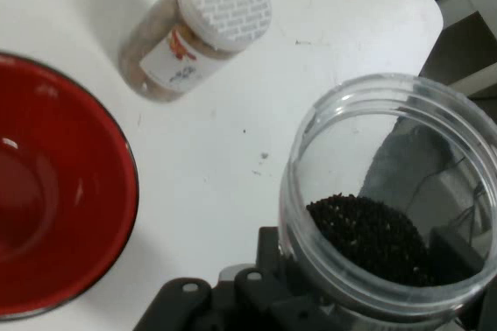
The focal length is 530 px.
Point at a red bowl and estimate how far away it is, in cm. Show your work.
Position in the image: (44, 199)
Edges: (65, 75), (65, 302)
Apparent span = 302 − 75 = 227 px
True span ≈ 13.7 cm
Distance = focal length × true span / apparent span = 530 × 13.7 / 227 = 32.0 cm
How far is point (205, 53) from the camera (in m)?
0.358
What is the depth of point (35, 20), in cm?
38.8
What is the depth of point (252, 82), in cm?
49.9
